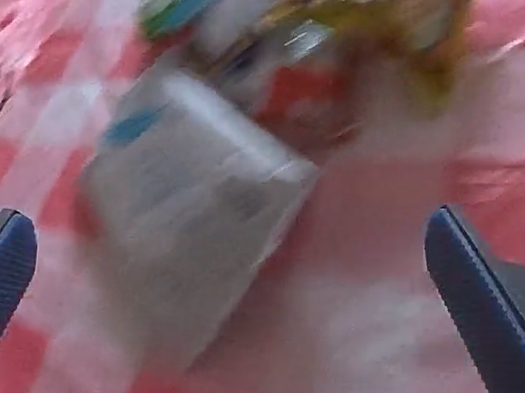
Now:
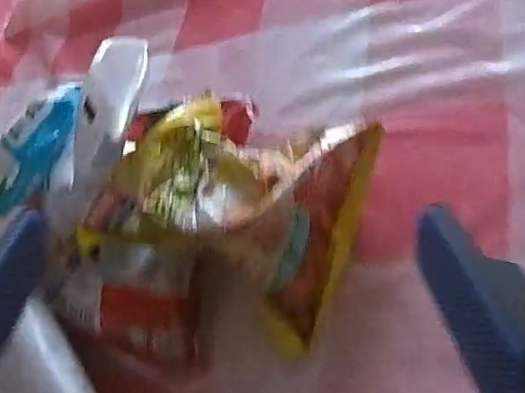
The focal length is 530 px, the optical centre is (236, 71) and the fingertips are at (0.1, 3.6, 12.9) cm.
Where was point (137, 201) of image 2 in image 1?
out of view
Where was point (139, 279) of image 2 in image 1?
[302, 65]
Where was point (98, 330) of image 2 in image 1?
[262, 107]
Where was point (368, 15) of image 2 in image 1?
out of view
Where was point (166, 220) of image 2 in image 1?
out of view
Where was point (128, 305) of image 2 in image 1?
[295, 83]
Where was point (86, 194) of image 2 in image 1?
out of view
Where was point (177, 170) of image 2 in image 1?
out of view
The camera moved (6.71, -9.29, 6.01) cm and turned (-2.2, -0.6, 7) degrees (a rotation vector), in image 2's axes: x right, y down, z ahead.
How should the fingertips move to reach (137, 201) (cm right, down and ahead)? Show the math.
Same point in image 1: out of view, so can't triangulate
Estimated depth ≈ 16.5 cm
Right of the camera ≈ -3.2 cm
Down from the camera ≈ 4.2 cm
Offset = (right, down, depth) - fingertips = (-3.2, 4.2, 16.5) - (0.1, 3.6, 12.9) = (-3.3, 0.6, 3.6) cm
Between the fingers? no
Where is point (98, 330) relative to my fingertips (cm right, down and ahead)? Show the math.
Same point in image 1: (262, 107)
Lens distortion: too large to triangulate
Estimated depth ≈ 17.9 cm
Right of the camera ≈ -5.2 cm
Down from the camera ≈ 9.8 cm
Offset = (right, down, depth) - fingertips = (-5.2, 9.8, 17.9) - (0.1, 3.6, 12.9) = (-5.3, 6.2, 5.0) cm
Between the fingers? no
